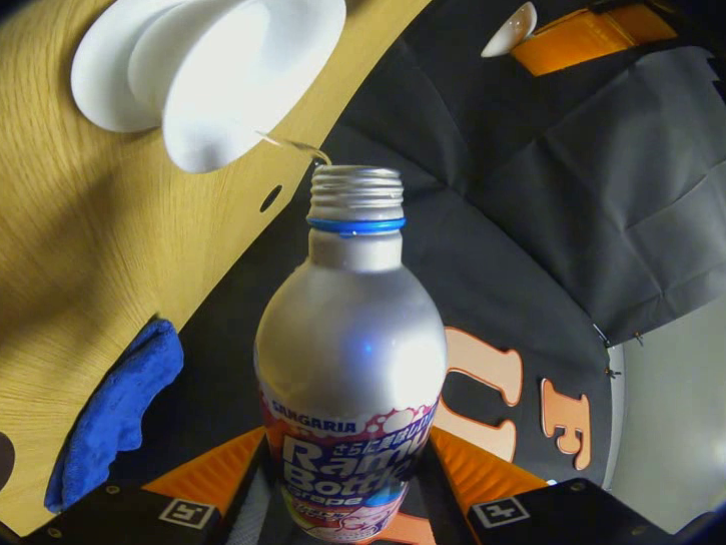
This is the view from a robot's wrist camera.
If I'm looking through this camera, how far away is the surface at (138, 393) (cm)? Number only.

22

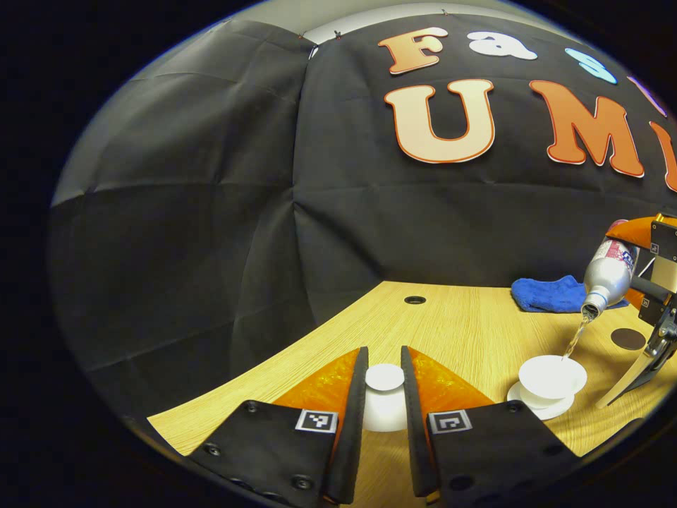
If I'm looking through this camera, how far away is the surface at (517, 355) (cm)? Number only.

23

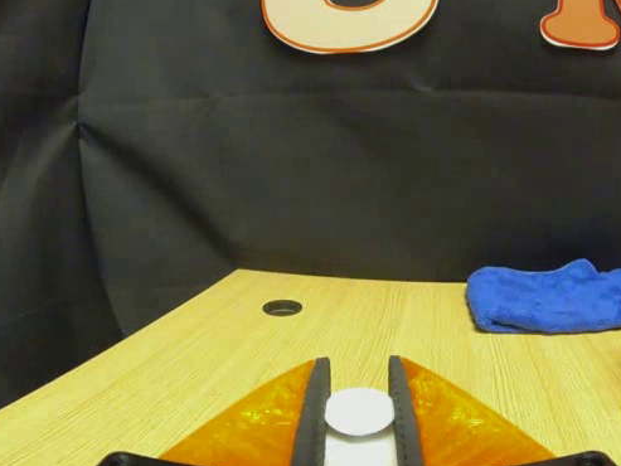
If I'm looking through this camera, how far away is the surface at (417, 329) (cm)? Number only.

48

